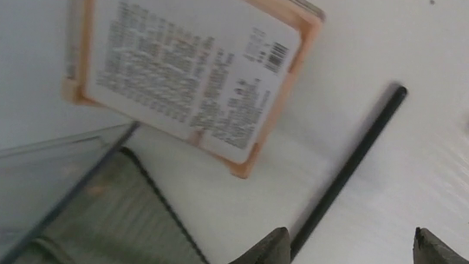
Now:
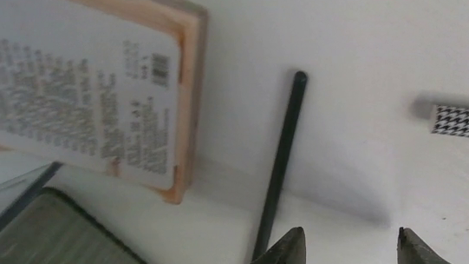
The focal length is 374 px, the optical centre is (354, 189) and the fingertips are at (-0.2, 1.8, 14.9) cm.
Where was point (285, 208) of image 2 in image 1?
[341, 199]
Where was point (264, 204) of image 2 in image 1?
[325, 192]
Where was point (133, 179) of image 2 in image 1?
[210, 149]
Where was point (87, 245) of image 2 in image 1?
[142, 210]
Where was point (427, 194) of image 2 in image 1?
[462, 200]
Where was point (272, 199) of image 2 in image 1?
[335, 189]
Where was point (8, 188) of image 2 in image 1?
[74, 142]
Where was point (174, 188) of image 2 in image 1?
[246, 164]
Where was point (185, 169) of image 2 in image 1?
[263, 147]
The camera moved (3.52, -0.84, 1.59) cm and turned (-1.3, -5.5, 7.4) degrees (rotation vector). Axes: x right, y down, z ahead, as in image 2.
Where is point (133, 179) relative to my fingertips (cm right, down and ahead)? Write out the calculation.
Same point in image 1: (210, 149)
Lens distortion: small
With the camera's turn undone = (210, 149) rotated by (1.3, 5.5, -7.4) degrees = (245, 158)
Parallax in x = 245 - 133 = 112 px
Pixels from centre = 245 - 354 = -109 px
Depth = (focal length × move right - pixels from centre × move ahead) / parallax = (374 × 3.52 - (-109) × 1.59) / 112 = (1316.48 - (-173.31)) / 112 = 1489.79 / 112 = 13.3 cm
Right of the camera = (x - centre x) × depth / focal length = (133 - 354) × 13.3 / 374 = -7.9 cm
Down from the camera = (y - centre y) × depth / focal length = (179 - 189) × 13.3 / 374 = -0.4 cm
From the fingertips = (right, down, depth) - fingertips = (-7.9, -0.4, 13.3) - (-0.2, 1.8, 14.9) = (-7.7, -2.2, -1.6) cm
Between the fingers? no
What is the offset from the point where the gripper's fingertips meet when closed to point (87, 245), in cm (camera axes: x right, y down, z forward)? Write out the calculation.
Same point in image 1: (142, 210)
Lens distortion: small
With the camera's turn undone = (142, 210) rotated by (1.3, 5.5, -7.4) degrees = (191, 224)
Parallax in x = 191 - 87 = 104 px
Pixels from centre = 191 - 354 = -163 px
Depth = (focal length × move right - pixels from centre × move ahead) / parallax = (374 × 3.52 - (-163) × 1.59) / 104 = (1316.48 - (-259.17)) / 104 = 1575.65 / 104 = 15.2 cm
Right of the camera ≈ -11.0 cm
Down from the camera ≈ 2.3 cm
From the fingertips = (right, down, depth) - fingertips = (-11.0, 2.3, 15.2) - (-0.2, 1.8, 14.9) = (-10.8, 0.5, 0.3) cm
Between the fingers? no
